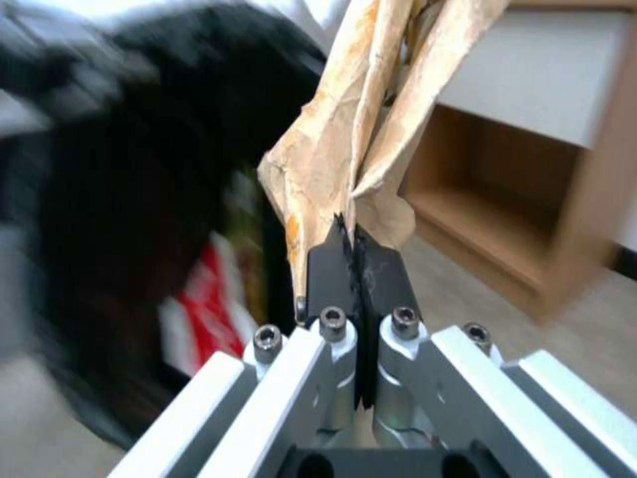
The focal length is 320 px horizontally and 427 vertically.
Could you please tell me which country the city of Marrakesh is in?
Marrakesh is in Morocco.
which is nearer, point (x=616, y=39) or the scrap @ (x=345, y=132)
The scrap @ (x=345, y=132)
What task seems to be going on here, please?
Throwing away rubbish, it seems
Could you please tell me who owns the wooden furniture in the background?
I can't tell from the photo.
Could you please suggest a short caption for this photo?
Gripper holding crumpled brown paper
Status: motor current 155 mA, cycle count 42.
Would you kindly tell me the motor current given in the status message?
155 mA
